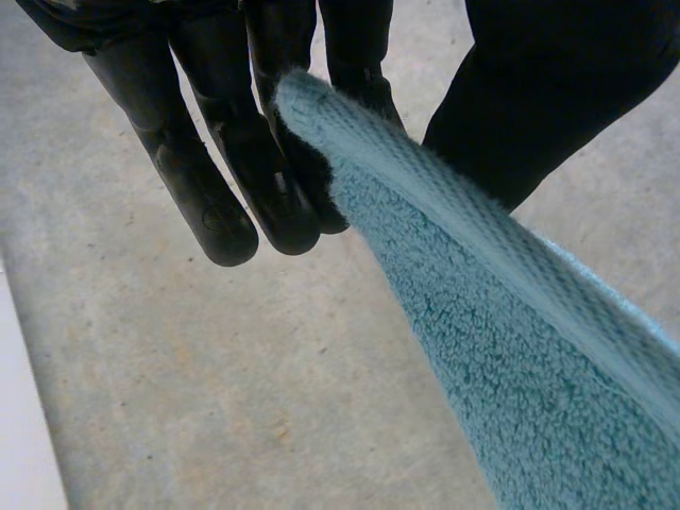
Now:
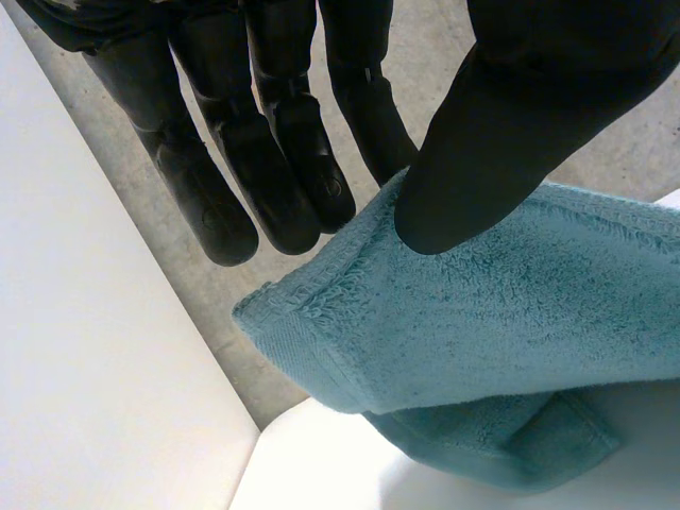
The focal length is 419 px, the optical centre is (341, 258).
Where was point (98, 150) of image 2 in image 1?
[71, 481]
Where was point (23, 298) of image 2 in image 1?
out of view
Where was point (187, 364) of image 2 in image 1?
out of view
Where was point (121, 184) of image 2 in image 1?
out of view
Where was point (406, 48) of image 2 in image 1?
[381, 392]
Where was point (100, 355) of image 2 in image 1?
out of view
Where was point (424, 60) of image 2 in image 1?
[398, 404]
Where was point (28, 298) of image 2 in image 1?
out of view
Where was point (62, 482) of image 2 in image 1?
out of view
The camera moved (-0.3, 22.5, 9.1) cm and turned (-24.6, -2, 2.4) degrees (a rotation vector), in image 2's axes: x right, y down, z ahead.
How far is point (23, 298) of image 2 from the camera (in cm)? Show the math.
Same point in image 1: out of view, so can't triangulate
Depth by eye: about 35.8 cm
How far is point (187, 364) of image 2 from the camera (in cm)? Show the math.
Same point in image 1: out of view, so can't triangulate
Depth by eye: about 55.1 cm
